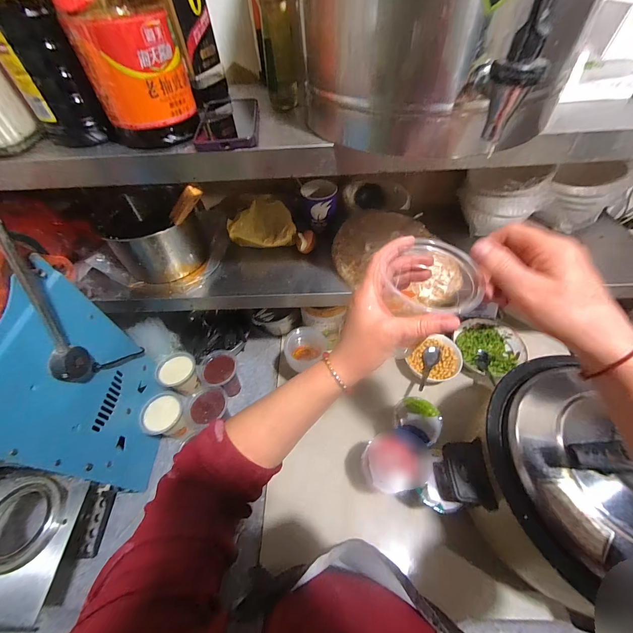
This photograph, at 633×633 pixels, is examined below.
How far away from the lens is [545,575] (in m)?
0.446

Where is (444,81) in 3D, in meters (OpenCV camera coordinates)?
(0.142, -0.261, 0.322)

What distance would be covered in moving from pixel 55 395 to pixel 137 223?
36.6 cm

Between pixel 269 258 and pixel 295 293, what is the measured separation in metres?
0.149

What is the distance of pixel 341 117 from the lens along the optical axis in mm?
374

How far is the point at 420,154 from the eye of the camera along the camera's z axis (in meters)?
0.375

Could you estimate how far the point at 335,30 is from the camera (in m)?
0.320

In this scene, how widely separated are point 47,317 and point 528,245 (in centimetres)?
60.6

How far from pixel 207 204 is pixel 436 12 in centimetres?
60.6

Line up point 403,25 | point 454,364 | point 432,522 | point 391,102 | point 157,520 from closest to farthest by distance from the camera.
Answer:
1. point 157,520
2. point 403,25
3. point 391,102
4. point 432,522
5. point 454,364

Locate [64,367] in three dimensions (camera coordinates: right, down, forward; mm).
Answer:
(-378, 76, 436)

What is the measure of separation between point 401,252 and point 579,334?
156mm

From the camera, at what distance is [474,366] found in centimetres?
76.2

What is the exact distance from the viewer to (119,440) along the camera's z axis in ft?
1.871

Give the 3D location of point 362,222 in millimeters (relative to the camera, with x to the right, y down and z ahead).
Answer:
(96, -198, 609)

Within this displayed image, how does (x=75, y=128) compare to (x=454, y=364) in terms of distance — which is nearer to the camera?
(x=75, y=128)

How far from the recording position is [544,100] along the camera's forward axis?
0.327m

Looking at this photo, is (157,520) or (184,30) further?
(184,30)

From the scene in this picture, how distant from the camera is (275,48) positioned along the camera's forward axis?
414mm

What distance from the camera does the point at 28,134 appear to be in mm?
394

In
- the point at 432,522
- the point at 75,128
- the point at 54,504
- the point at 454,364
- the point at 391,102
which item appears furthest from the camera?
the point at 454,364

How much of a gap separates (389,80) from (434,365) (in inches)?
23.71
